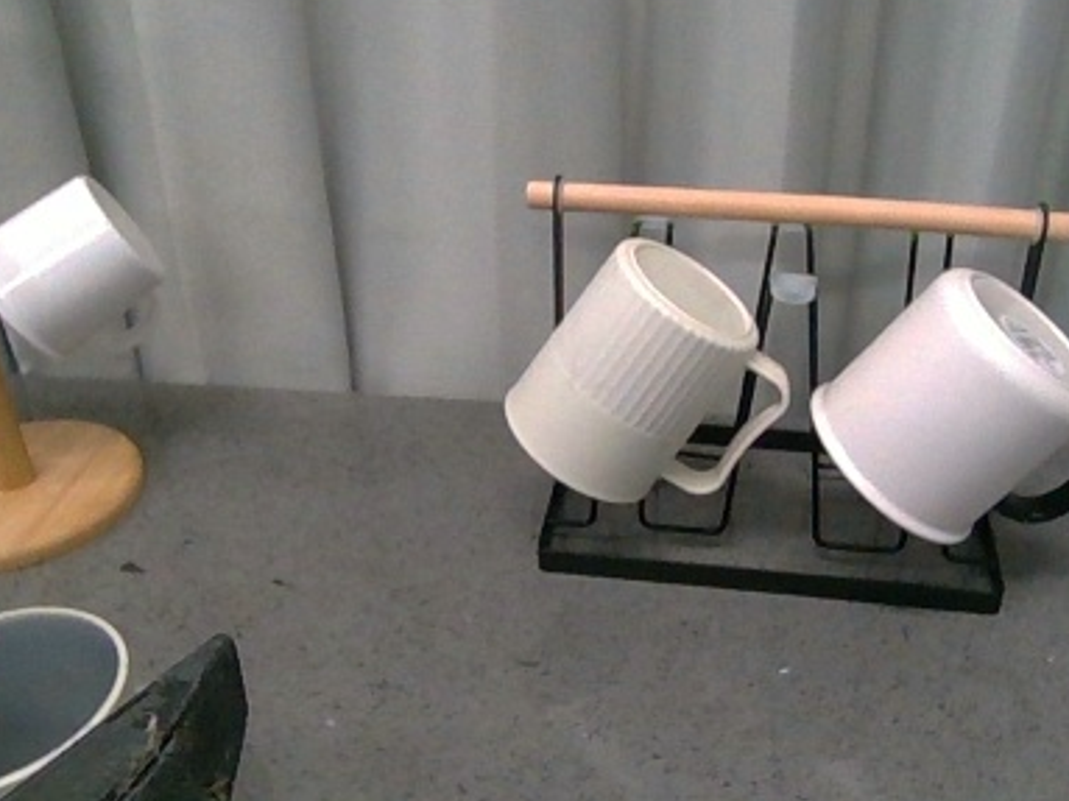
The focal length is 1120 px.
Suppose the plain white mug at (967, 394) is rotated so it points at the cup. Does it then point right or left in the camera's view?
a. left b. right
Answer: a.
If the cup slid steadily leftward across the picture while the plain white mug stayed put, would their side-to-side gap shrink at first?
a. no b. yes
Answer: a.
